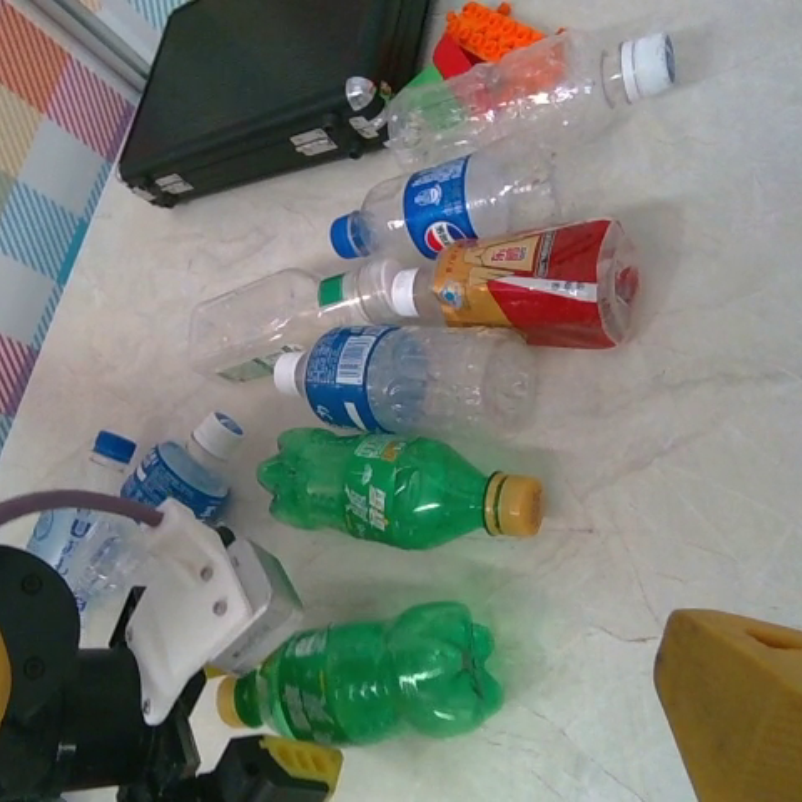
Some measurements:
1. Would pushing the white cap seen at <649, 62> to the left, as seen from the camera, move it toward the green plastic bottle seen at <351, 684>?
yes
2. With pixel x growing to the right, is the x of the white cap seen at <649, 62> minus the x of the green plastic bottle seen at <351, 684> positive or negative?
positive
